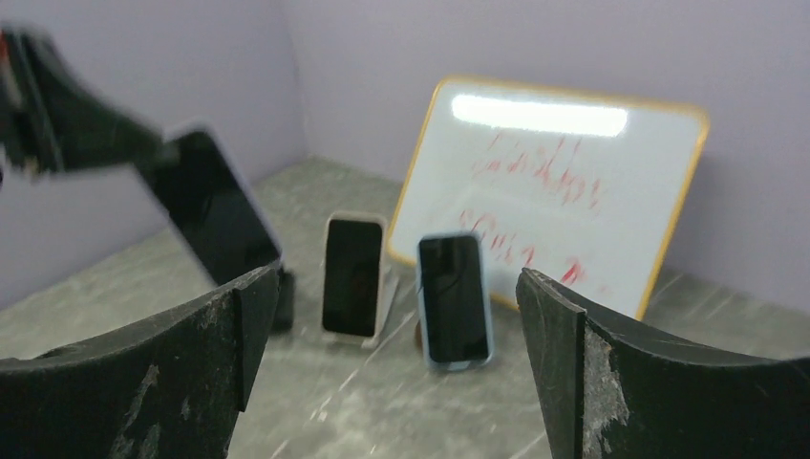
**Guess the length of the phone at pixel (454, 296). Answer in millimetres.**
150 mm

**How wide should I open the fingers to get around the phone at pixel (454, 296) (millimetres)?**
76 mm

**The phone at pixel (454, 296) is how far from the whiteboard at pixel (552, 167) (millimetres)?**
208 mm

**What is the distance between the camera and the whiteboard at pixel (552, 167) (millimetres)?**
519 mm

